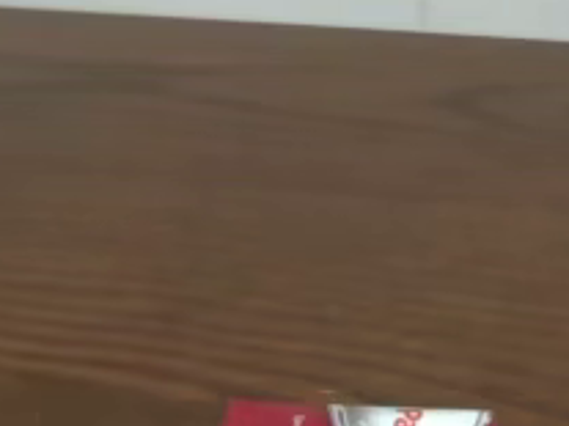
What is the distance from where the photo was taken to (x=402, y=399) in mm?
335

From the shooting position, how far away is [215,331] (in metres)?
0.375

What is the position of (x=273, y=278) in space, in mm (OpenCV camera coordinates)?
(-3, 29, 401)

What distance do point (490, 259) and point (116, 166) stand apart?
0.674ft

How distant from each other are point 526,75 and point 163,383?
1.048 ft

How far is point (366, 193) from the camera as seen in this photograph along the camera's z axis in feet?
1.485

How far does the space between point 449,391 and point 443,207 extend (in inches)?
4.86

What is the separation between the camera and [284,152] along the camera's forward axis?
492mm

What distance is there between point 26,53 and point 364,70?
0.221 metres

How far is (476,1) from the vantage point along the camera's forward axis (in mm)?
593

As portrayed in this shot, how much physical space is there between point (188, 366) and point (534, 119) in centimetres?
25.9

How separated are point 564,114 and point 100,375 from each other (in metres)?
0.302

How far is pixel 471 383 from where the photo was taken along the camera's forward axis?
33.8 centimetres

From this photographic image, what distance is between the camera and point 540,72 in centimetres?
55.2

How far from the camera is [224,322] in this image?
38.0cm

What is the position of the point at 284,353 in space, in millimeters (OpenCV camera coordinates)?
(2, 55, 362)

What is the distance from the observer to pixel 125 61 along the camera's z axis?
0.595 meters

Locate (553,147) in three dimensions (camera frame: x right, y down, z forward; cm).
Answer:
(14.9, -3.6, 47.7)
